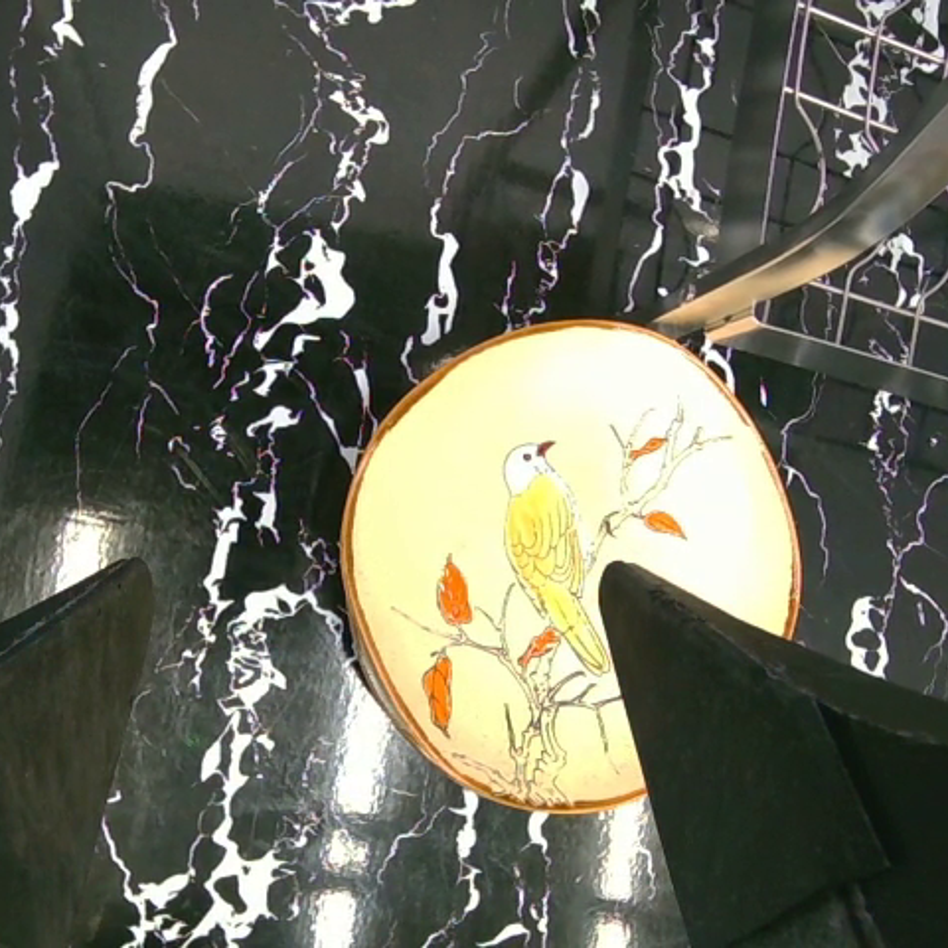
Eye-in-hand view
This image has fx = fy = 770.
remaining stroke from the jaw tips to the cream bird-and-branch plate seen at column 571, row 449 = 14.4 cm.
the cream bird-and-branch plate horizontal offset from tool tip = Right 7.8 cm.
